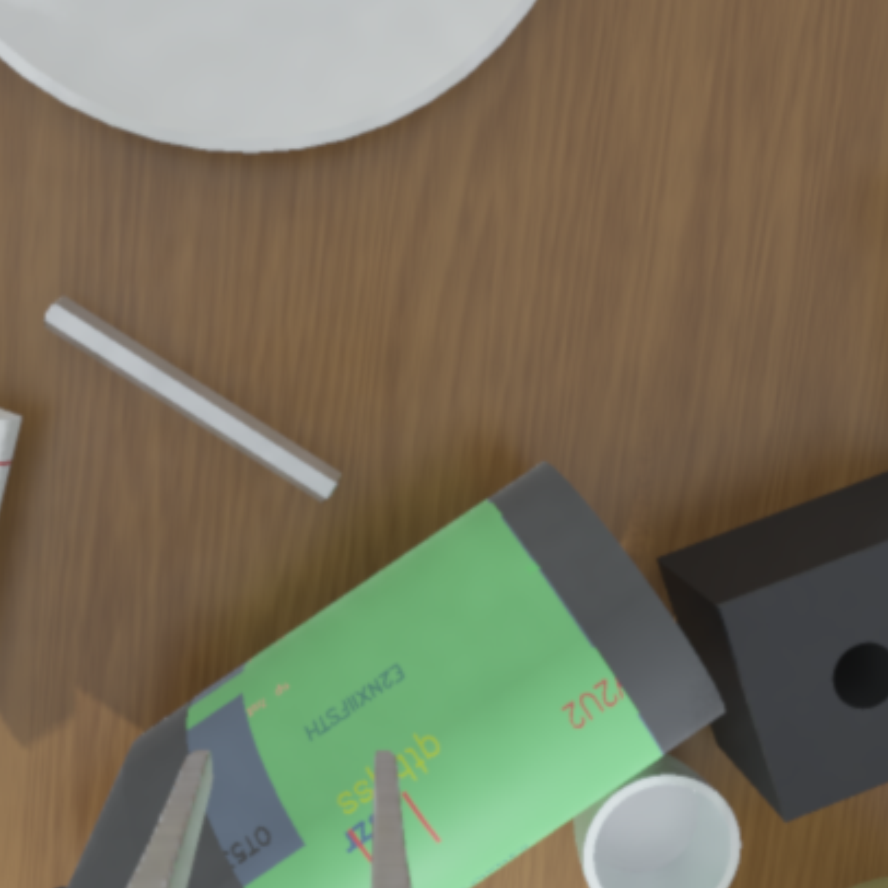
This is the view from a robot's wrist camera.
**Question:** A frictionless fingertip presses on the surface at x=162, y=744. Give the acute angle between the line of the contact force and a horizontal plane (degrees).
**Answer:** 11 degrees

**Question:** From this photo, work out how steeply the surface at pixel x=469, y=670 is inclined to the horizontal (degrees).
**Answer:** 31 degrees

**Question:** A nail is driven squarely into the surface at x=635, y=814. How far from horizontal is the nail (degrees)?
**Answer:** 90 degrees

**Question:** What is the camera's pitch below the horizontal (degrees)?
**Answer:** 78 degrees

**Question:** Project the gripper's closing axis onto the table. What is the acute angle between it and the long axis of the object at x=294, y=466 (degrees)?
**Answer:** 34 degrees

